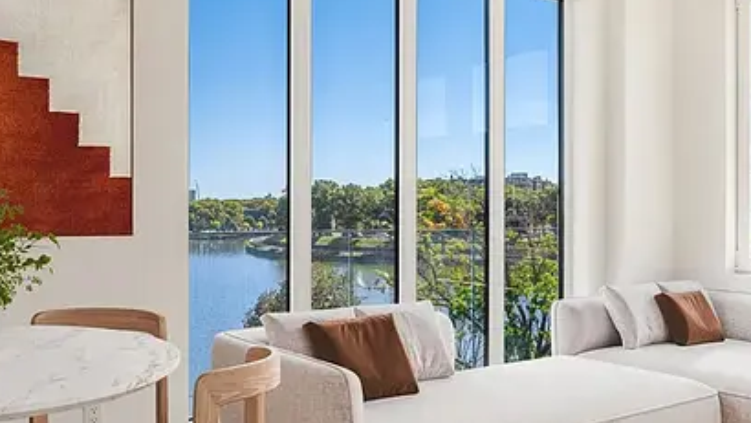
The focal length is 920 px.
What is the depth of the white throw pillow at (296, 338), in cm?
318.2
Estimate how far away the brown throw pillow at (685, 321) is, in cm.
448.4
